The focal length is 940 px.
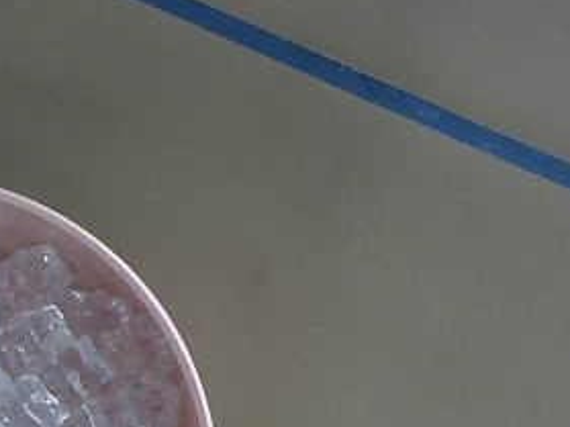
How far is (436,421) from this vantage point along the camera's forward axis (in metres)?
0.388

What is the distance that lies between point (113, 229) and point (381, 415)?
0.134 metres

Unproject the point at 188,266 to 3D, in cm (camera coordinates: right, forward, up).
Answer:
(-3.9, 39.7, -2.2)

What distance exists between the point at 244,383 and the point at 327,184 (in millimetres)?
88

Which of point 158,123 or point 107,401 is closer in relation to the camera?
point 107,401

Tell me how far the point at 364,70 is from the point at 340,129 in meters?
0.027

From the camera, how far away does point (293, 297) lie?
394 millimetres

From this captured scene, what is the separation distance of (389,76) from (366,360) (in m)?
0.118

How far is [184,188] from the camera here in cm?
39.8

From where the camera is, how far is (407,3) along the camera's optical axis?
394 millimetres

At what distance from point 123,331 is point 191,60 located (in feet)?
0.383

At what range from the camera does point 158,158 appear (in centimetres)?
39.9

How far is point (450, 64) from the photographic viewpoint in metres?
0.392

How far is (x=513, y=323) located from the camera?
38.7cm

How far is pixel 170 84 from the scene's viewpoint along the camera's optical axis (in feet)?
1.310

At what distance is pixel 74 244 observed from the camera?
32.7 centimetres

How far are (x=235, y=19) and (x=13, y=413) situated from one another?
0.579ft

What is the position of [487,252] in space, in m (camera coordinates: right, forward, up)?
(0.084, 0.389, -0.016)

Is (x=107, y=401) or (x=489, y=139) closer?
(x=107, y=401)

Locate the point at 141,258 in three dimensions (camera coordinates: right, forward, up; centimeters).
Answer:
(-5.8, 39.8, -1.8)

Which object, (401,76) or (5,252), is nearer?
(5,252)
